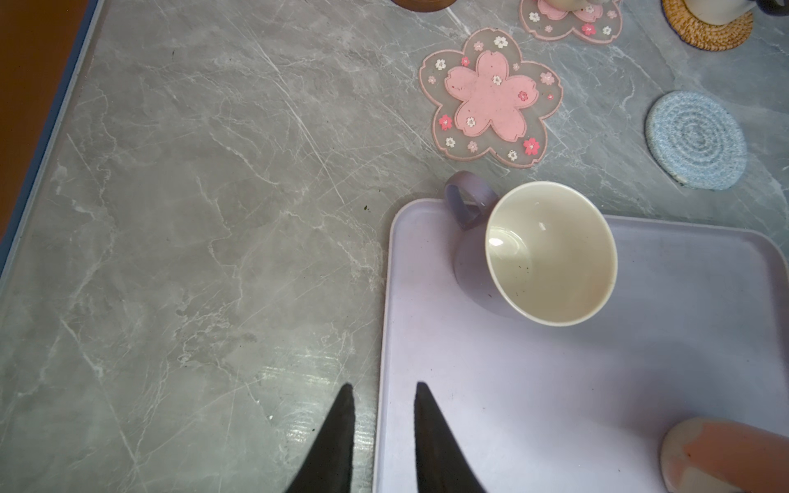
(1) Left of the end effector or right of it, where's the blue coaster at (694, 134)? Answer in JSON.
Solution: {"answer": "right"}
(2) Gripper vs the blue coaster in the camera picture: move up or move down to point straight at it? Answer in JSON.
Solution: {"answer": "up"}
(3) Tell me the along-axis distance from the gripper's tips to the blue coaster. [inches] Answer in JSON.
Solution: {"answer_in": 9.6}
